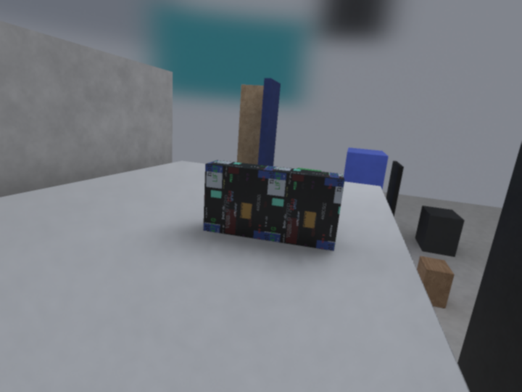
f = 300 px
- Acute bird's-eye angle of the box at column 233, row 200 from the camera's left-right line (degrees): 12
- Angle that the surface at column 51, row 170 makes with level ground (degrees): 90
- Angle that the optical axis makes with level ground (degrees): 14
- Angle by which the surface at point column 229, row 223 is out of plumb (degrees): 0
